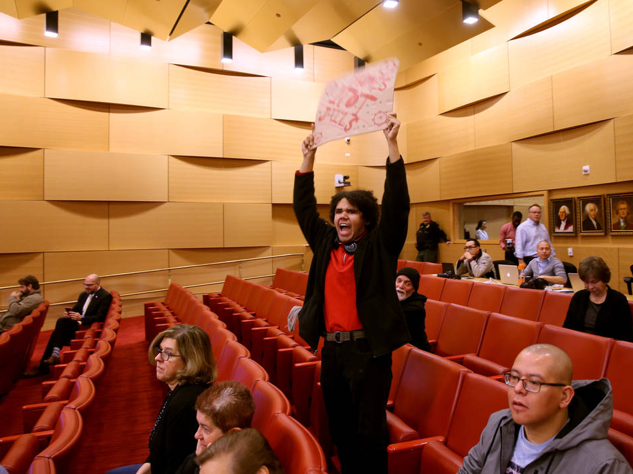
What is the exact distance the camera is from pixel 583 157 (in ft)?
18.1

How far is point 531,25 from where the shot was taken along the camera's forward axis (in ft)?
19.9

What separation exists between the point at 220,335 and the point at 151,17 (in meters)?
4.71

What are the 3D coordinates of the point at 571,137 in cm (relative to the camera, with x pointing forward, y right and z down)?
(567, 328, -128)

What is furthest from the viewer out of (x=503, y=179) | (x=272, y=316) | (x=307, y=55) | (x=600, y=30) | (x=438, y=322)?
(x=307, y=55)

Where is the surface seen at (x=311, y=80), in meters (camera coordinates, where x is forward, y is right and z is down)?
(7.95, -0.10, -2.82)

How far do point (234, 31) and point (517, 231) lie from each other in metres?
4.53

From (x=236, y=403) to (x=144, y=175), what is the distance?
6186 millimetres

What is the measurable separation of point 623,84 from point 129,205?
6.72m

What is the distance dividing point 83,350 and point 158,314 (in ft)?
5.26

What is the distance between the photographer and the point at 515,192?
637 cm

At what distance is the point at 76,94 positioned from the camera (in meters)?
6.29

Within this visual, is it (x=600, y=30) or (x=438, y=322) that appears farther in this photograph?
(x=600, y=30)

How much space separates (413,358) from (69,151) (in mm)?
6130

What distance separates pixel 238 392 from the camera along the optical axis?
1192mm

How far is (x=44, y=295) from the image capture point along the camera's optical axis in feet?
19.9

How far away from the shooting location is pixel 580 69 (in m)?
5.53

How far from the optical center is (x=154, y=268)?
22.3 feet

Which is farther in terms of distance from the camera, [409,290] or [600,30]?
[600,30]

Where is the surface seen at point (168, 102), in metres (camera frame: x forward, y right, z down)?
(6.90, -2.31, -2.10)

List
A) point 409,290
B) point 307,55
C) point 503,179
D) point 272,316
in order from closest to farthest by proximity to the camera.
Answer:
point 409,290 < point 272,316 < point 503,179 < point 307,55

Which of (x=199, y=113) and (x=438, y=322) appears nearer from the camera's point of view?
(x=438, y=322)

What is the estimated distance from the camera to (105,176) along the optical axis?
21.2 ft
